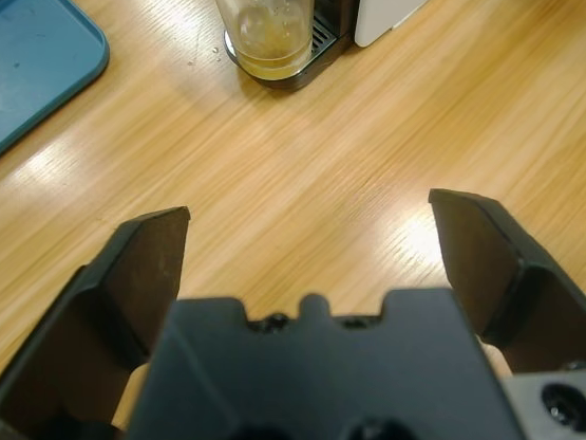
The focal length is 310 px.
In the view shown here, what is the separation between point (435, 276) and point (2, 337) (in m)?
0.345

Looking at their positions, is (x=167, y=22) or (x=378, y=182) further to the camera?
(x=167, y=22)

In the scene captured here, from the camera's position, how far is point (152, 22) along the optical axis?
318 millimetres

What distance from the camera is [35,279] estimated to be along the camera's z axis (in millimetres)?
258

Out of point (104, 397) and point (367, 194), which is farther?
point (367, 194)

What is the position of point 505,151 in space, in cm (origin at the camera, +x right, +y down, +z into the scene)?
(18.5, -5.9, 26.8)

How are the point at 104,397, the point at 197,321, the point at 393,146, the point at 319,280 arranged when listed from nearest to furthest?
the point at 197,321
the point at 104,397
the point at 319,280
the point at 393,146

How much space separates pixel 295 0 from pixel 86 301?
21.6 centimetres

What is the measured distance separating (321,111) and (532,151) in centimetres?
18.8

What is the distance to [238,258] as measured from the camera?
0.255 metres

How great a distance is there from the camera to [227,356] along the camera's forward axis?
4.9 cm

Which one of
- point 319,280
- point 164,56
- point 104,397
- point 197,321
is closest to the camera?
point 197,321

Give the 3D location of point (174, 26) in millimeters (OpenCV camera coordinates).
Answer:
(-115, -187, 316)

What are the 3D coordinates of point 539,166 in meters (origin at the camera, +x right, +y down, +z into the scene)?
(0.212, -0.046, 0.262)

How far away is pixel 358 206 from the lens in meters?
0.261

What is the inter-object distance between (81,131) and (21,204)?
3.15 inches

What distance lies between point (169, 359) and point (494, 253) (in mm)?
80

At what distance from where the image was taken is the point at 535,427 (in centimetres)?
4.1

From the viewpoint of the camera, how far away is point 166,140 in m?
0.285

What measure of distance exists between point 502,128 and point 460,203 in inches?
9.14

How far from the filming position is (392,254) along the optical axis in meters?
0.250

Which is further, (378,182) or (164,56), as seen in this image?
(164,56)

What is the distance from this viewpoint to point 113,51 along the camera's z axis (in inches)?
12.25
